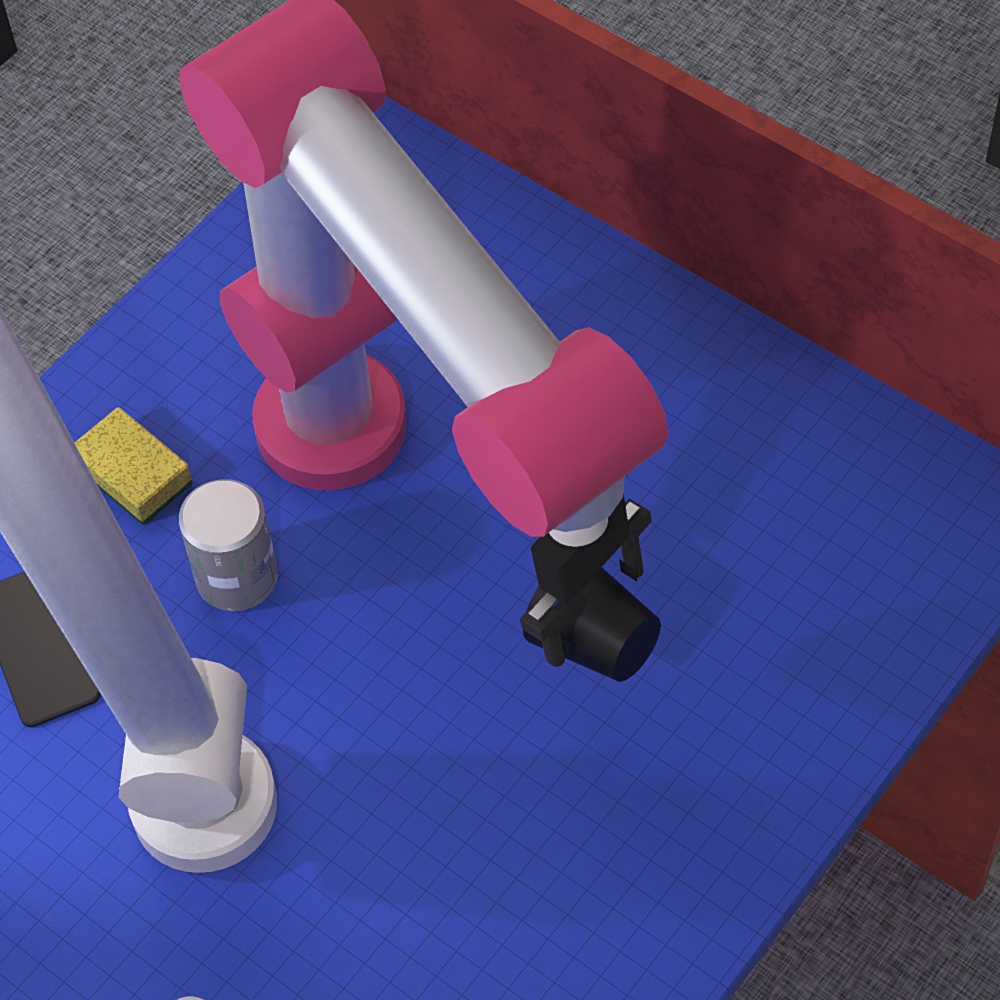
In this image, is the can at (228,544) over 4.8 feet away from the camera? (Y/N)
Y
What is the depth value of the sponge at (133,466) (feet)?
The sponge at (133,466) is at a depth of 7.3 feet.
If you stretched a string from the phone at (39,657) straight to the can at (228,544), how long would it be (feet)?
The distance from the phone at (39,657) to the can at (228,544) is 0.7 feet.
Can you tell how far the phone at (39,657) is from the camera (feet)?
The camera is separated from the phone at (39,657) by 7.0 feet.
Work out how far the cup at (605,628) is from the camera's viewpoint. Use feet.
Along the camera's viewing axis, the cup at (605,628) is 6.4 feet out.
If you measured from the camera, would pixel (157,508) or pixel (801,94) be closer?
For pixel (157,508) versus pixel (801,94), closer to the camera is pixel (157,508).
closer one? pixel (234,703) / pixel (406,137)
Of pixel (234,703) and pixel (406,137), nearest the camera position is pixel (234,703).
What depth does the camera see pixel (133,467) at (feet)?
The range from the camera to pixel (133,467) is 7.3 feet.
